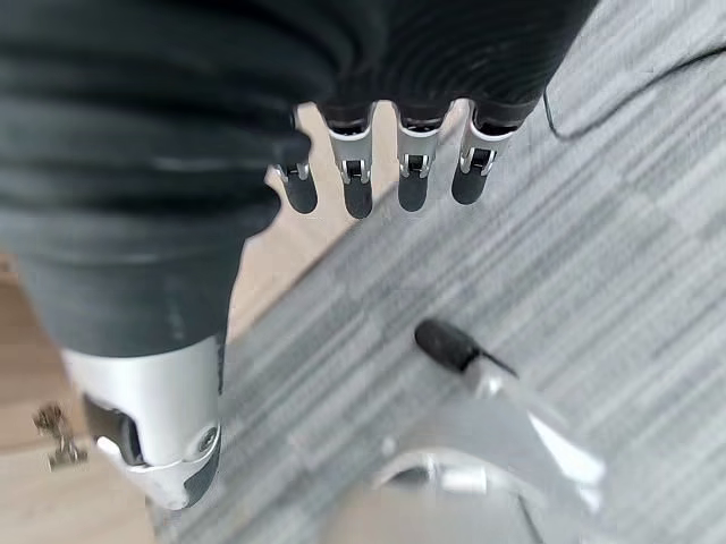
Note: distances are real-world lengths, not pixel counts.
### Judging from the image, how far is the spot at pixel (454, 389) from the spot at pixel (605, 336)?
approximately 24.6 cm

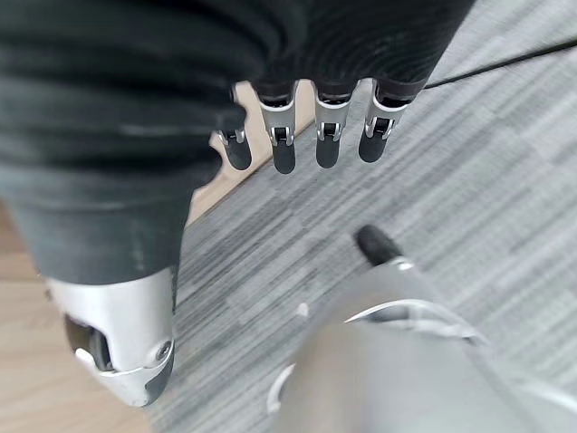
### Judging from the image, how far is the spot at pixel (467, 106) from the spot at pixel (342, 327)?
approximately 64.6 cm

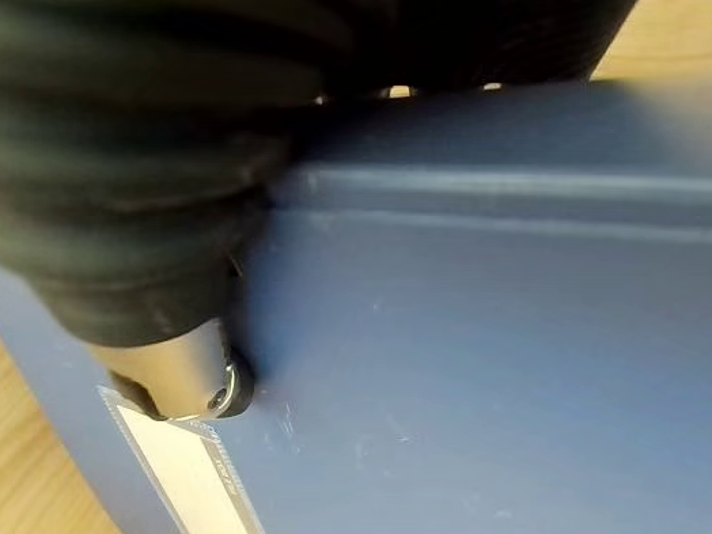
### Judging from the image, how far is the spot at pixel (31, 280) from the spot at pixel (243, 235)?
approximately 3.3 cm

